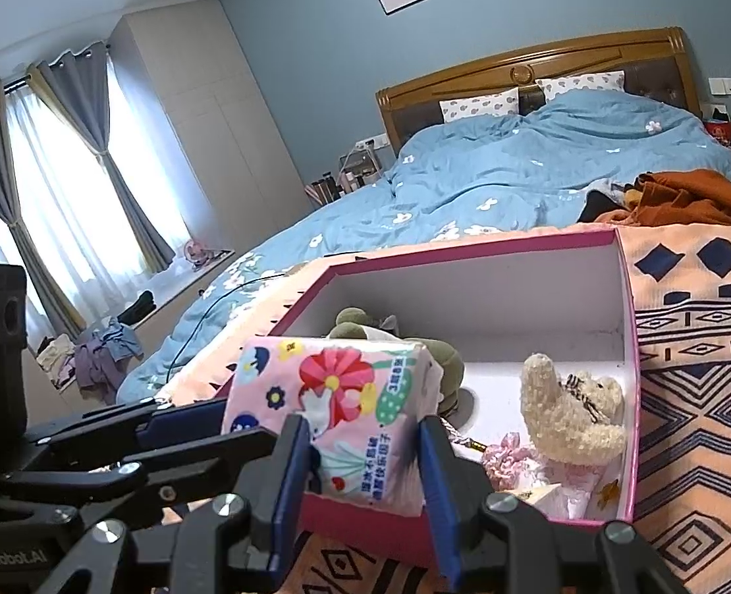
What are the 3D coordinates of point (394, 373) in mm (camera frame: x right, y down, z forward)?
(9, 22, 118)

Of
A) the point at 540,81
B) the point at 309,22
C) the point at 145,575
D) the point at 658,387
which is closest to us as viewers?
the point at 145,575

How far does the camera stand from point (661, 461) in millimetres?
199

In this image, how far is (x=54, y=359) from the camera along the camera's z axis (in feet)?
5.492

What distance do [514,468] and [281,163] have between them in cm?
293.7

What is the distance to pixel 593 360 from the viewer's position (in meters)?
0.301

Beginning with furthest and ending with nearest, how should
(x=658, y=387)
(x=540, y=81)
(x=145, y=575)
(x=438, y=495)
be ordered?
(x=540, y=81) → (x=658, y=387) → (x=438, y=495) → (x=145, y=575)

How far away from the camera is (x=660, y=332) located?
287 millimetres

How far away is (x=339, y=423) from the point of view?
0.388ft

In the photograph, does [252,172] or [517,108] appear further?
[252,172]

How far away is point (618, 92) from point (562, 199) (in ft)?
3.256

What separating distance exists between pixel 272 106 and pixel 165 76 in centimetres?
86.4

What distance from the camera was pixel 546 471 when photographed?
0.679 ft

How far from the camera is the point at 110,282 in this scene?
86.04 inches

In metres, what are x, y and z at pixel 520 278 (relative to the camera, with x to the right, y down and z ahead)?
(0.132, -0.017, 0.329)

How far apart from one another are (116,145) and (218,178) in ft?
2.471

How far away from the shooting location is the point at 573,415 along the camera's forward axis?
193 mm

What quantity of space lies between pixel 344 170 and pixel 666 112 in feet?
6.345

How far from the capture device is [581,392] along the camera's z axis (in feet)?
0.724

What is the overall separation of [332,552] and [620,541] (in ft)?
0.801

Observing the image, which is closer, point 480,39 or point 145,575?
point 145,575

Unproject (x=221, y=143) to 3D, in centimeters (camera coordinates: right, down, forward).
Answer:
(-95.6, -104.6, 247.3)

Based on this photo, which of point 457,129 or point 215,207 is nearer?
point 457,129
